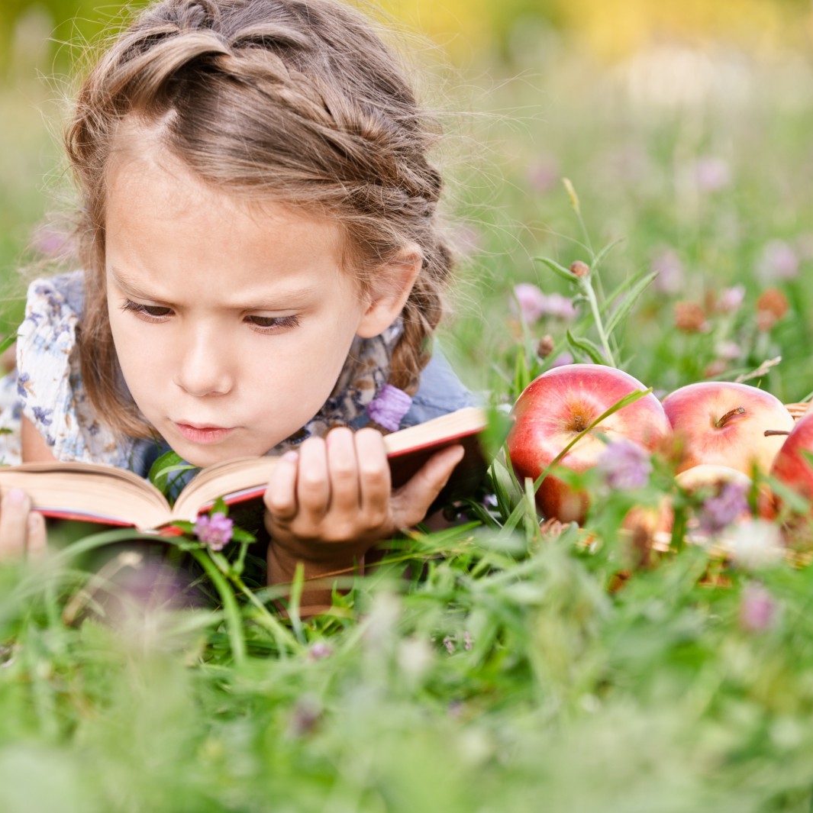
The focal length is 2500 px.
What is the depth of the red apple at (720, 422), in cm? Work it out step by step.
Endpoints: (669, 421), (795, 421)
Real size ≈ 5.7 cm
Apparent size = 795 - 669 = 126 px
Distance from the camera = focal length × real size / apparent size = 2500 × 5.7 / 126 = 113.1 cm
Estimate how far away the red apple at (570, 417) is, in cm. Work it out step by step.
Endpoints: (536, 504), (654, 394)
Real size ≈ 7.3 cm
Apparent size = √((654 - 536)² + (504 - 394)²) = 161 px
Distance from the camera = focal length × real size / apparent size = 2500 × 7.3 / 161 = 113.4 cm
